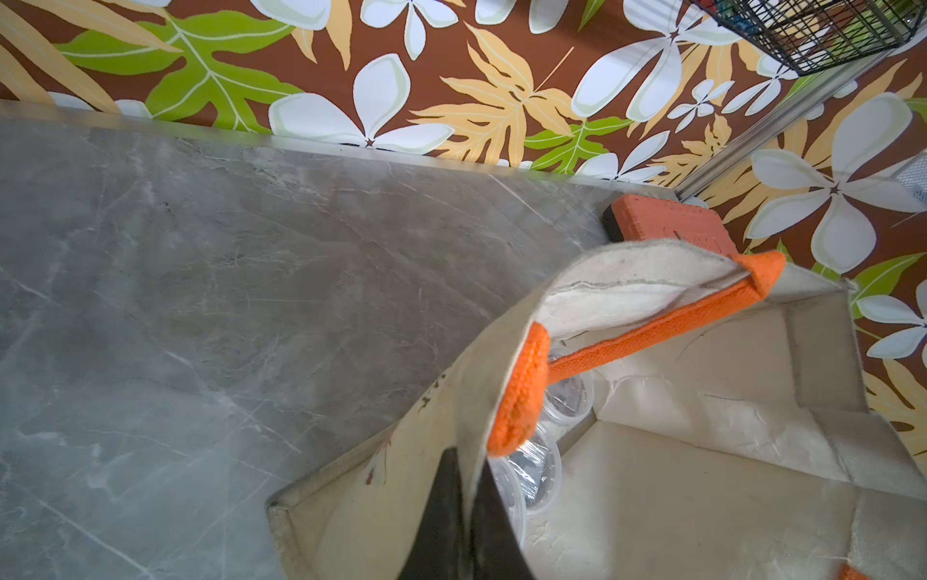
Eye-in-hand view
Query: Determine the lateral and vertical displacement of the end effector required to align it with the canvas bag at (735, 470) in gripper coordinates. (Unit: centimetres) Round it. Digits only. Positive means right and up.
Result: [22, -15]
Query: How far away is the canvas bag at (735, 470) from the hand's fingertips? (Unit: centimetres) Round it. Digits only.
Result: 28
